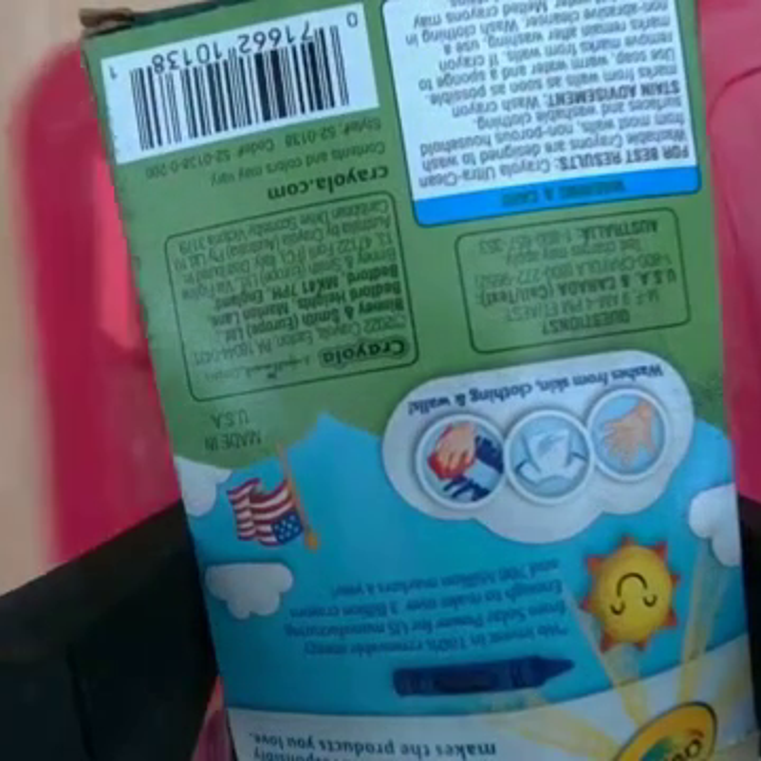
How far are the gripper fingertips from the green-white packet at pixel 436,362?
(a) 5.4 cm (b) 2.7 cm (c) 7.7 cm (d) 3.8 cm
(d) 3.8 cm
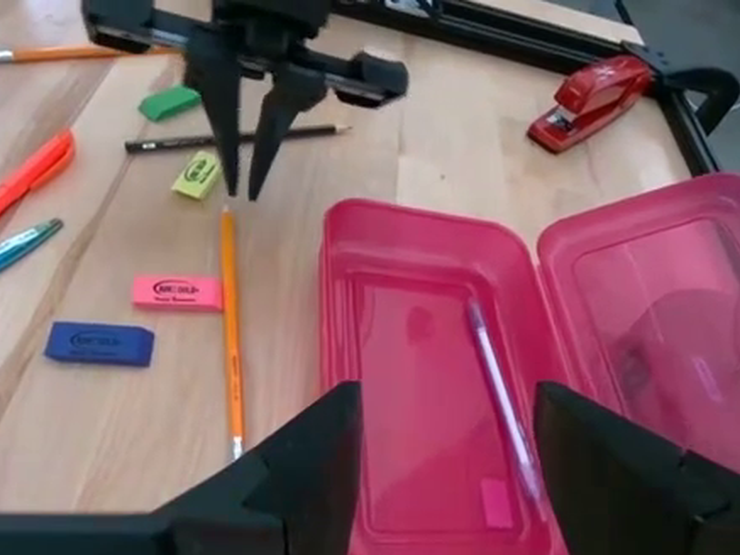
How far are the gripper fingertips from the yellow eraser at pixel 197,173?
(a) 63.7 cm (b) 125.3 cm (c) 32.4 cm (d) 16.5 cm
(c) 32.4 cm
